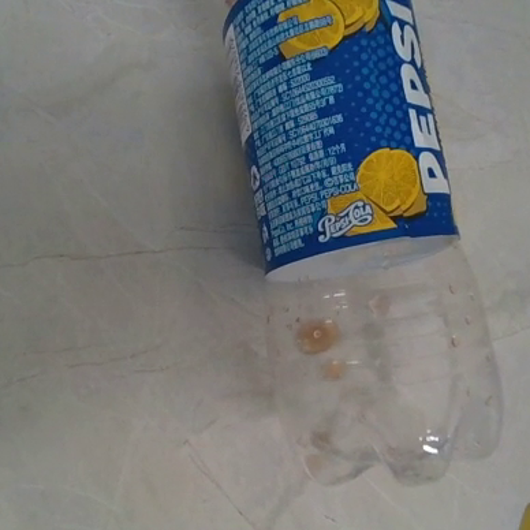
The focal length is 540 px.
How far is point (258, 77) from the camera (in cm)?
15.1
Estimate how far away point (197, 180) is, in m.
0.18
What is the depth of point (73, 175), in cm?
15.9
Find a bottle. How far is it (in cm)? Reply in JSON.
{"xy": [385, 376], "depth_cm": 20.2}
